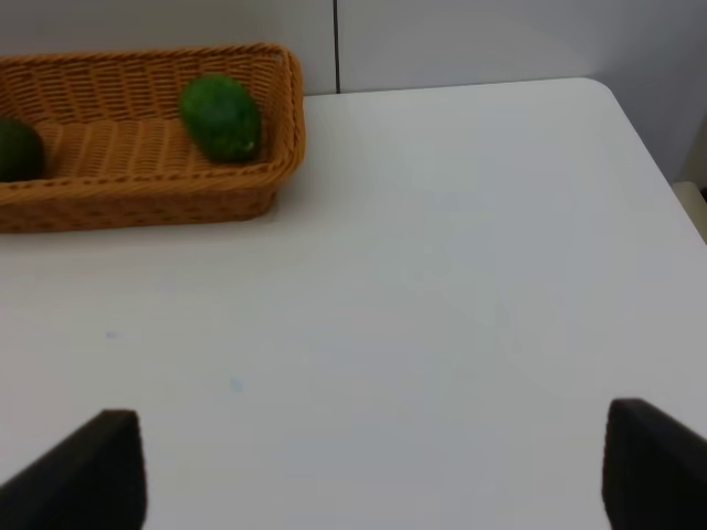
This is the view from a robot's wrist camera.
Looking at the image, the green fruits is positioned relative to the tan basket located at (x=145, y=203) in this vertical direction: up.
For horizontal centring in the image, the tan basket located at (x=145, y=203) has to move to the right.
